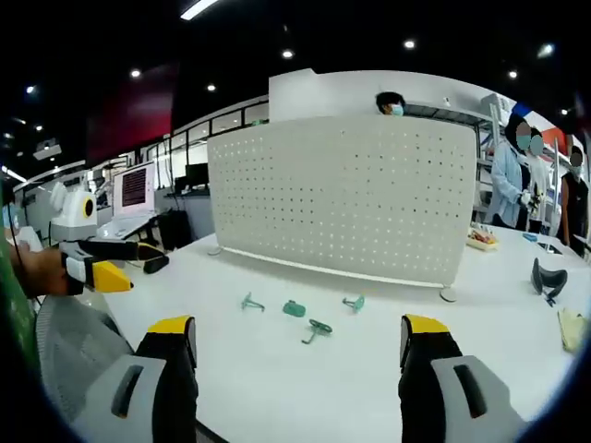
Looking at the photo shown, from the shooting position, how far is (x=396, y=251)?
397 millimetres

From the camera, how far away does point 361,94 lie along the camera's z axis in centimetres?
221.3

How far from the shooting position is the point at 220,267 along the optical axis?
51.6 cm

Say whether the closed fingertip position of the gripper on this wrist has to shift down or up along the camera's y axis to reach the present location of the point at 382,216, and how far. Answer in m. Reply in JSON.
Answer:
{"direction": "up", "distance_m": 0.081}

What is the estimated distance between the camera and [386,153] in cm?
34.5

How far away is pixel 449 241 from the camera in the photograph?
0.335 metres

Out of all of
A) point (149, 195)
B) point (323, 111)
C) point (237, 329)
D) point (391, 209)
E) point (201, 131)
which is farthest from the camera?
point (201, 131)

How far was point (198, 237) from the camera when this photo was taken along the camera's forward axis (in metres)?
2.413

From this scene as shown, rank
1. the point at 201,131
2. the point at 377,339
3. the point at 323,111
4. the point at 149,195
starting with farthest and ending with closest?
1. the point at 201,131
2. the point at 323,111
3. the point at 149,195
4. the point at 377,339

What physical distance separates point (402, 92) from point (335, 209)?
2.794 meters

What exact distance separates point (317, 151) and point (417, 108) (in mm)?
2214

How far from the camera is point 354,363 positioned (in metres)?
0.227

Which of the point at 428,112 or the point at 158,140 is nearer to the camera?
the point at 158,140

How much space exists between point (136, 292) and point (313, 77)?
10.352ft

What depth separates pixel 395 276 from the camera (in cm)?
41.4

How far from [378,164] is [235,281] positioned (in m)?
0.419

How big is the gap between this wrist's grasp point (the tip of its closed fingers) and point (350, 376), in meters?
0.178

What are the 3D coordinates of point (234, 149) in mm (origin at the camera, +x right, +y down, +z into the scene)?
(-180, -219, 494)

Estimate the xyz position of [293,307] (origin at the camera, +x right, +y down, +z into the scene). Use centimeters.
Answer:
(-1.0, 15.0, 34.7)

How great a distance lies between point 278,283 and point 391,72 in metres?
3.139

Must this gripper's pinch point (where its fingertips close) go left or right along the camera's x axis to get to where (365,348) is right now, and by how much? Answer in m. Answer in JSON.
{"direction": "right", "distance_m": 0.093}

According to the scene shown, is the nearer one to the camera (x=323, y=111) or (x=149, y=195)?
(x=149, y=195)

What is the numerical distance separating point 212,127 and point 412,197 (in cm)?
497.5

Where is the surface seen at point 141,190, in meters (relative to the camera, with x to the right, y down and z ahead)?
(-0.698, -0.169, 0.650)

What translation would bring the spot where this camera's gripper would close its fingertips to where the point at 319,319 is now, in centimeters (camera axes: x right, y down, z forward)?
(2.6, 11.0, 19.9)

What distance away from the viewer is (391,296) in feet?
1.212
